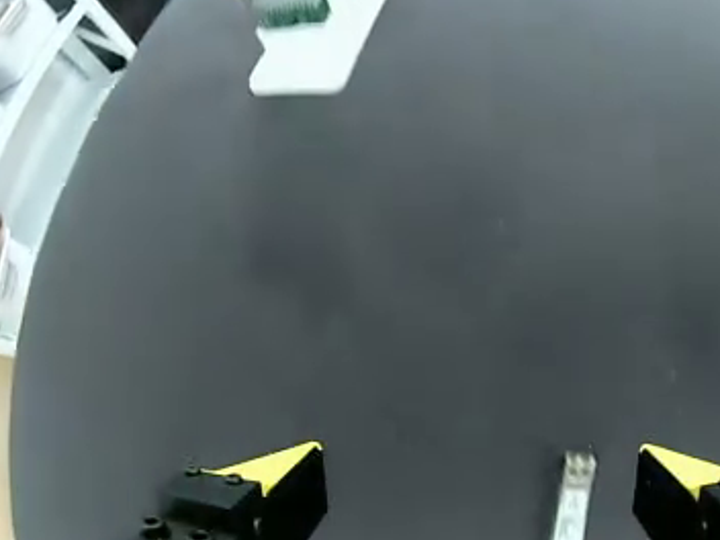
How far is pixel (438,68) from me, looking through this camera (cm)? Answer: Roughly 26.4 cm from the viewpoint.
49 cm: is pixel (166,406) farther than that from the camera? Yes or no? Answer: No
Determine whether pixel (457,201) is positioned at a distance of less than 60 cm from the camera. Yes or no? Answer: Yes
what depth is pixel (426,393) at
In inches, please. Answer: Maybe 7.9 in.
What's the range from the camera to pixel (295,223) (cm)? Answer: About 25.3 cm.
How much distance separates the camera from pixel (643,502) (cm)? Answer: 8.0 cm or so.
